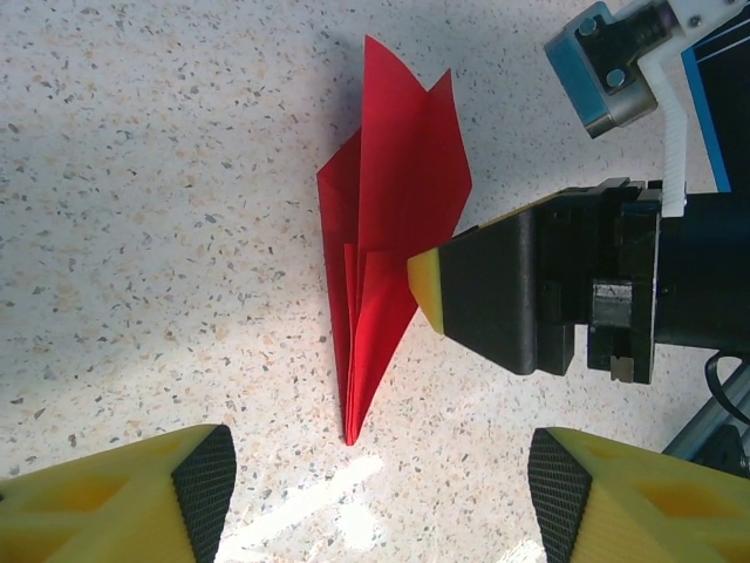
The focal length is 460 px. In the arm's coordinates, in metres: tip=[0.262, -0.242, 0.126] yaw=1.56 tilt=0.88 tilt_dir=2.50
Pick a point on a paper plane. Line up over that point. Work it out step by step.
Paper plane: pixel (393, 224)
Going straight down, the gripper lands at: (218, 410)
Error right in the picture ≈ 0.079 m
Error up in the picture ≈ 0.091 m
Picture right, in the arm's axes = (cos(yaw), sin(yaw)) = (cos(1.56), sin(1.56)) = (0.011, 1.000)
Picture up, in the arm's axes = (-sin(yaw), cos(yaw)) = (-1.000, 0.011)
Move = error right · picture right + error up · picture up = 0.079 · (0.011, 1.000) + 0.091 · (-1.000, 0.011) = (-0.090, 0.080) m
Goal = tip + move = (0.262, -0.242) + (-0.090, 0.080) = (0.172, -0.162) m
Distance to move = √((-0.090)² + 0.080²) = 0.120 m
Already lined up (within 0.02 m)? 0.120 ≥ 0.02, so no
